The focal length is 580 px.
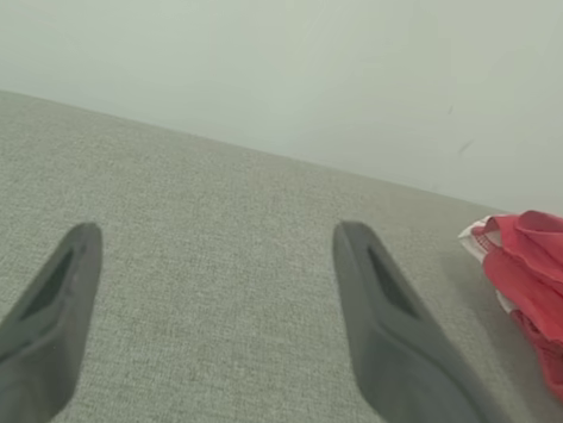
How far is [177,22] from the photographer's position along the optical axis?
0.610 m

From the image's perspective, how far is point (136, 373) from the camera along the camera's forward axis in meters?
0.234

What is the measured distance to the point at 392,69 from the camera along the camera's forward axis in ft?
2.107

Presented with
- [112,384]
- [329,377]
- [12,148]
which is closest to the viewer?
[112,384]

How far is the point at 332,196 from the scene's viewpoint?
1.422 feet

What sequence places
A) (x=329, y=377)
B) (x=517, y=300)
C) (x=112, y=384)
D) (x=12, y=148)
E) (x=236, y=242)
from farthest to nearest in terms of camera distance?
(x=12, y=148) → (x=236, y=242) → (x=517, y=300) → (x=329, y=377) → (x=112, y=384)

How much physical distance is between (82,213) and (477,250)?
24.0 cm

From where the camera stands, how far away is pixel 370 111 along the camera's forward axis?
0.662 meters

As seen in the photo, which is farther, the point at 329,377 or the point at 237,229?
the point at 237,229

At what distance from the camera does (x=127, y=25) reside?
0.609 metres

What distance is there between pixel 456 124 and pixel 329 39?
0.173 meters

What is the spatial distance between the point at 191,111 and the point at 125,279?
401mm

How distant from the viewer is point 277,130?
26.30 inches

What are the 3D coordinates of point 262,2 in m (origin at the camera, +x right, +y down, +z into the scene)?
(-0.020, -0.216, 0.606)

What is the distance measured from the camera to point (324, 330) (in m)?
0.287

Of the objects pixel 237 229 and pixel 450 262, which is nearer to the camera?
pixel 237 229

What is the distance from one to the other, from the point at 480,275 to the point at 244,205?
0.155 m

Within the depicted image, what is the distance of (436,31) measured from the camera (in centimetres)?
62.6

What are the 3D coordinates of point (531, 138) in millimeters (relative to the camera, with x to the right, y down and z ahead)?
(276, -81, 682)

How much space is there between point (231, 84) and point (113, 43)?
0.136 m

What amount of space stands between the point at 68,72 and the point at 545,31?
50.8 centimetres

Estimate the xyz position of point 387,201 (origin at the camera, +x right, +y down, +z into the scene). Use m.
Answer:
(0.080, -0.007, 0.457)

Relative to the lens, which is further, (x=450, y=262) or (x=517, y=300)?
(x=450, y=262)
